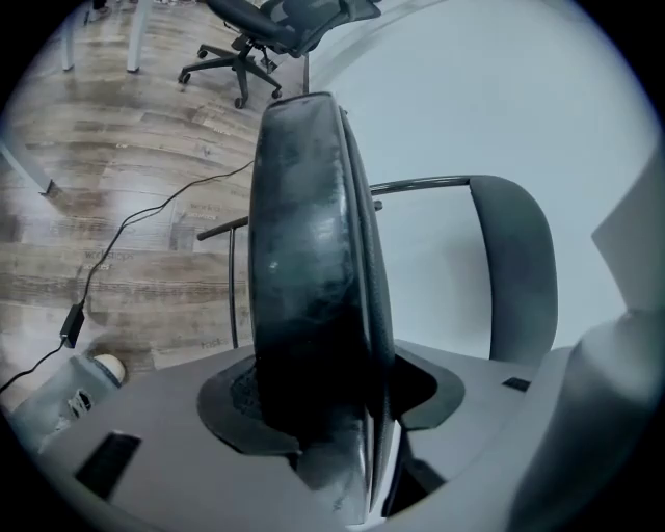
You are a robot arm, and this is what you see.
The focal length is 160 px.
i need the depth for point x=473, y=331
Answer:
0.335 meters
i need the depth for point x=423, y=263
Answer:
0.445 meters
i need the depth for point x=466, y=335
Answer:
0.348 meters
i need the depth for point x=201, y=256
Answer:
0.473 meters
i need the depth for point x=446, y=317
Answer:
0.392 meters
i need the depth for point x=458, y=227
Answer:
0.370 meters
